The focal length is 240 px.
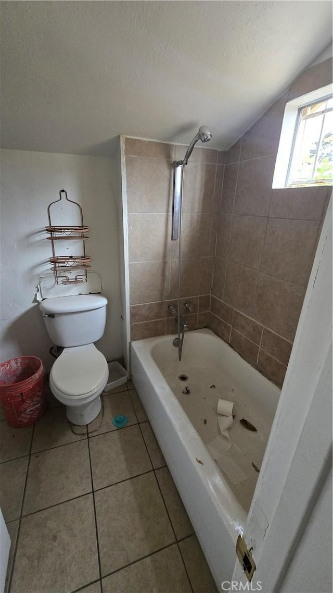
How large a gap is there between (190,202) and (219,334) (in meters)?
1.07

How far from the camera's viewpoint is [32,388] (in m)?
1.59

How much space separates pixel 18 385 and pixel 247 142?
2107 millimetres

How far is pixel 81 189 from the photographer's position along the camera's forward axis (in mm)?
1692

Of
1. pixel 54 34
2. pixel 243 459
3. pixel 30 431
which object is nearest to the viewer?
pixel 54 34

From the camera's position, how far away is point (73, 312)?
5.61 feet

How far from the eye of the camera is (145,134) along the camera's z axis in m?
1.49

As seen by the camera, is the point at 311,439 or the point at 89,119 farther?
the point at 89,119

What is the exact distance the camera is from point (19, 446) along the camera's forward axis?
1.53 metres

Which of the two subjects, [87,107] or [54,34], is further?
[87,107]

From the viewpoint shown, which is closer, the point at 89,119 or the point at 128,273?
the point at 89,119

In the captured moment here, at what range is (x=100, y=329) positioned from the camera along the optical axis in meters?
1.87

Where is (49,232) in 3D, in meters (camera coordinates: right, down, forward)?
(-0.79, -0.44, 1.66)

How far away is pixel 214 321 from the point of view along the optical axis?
6.90 feet

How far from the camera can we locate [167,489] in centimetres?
132

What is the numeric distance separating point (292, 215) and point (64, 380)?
1598 millimetres

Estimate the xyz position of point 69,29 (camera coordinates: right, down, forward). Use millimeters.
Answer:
(-348, -959, 881)

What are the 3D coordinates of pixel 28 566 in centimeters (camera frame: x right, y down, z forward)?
(-59, 114, 104)

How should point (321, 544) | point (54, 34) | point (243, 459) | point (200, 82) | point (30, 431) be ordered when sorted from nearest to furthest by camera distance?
point (321, 544) → point (54, 34) → point (200, 82) → point (243, 459) → point (30, 431)

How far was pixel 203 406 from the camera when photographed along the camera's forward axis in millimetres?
1712

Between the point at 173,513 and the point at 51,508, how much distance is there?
24.0 inches

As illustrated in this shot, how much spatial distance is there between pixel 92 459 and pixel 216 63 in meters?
2.12

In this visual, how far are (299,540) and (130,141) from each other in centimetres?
179
